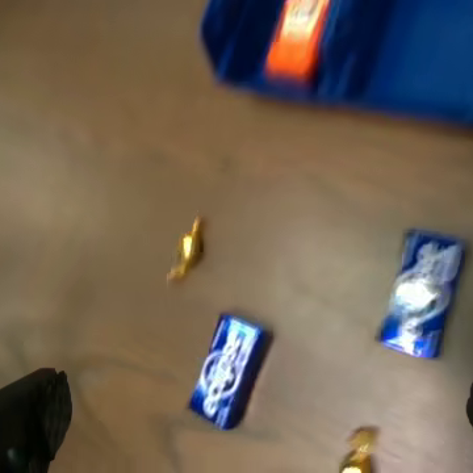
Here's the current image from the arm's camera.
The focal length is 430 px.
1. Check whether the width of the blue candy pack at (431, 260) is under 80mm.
Yes.
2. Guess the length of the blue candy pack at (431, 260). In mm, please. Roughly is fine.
76mm.
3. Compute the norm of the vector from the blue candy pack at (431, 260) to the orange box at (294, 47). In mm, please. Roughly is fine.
173mm.
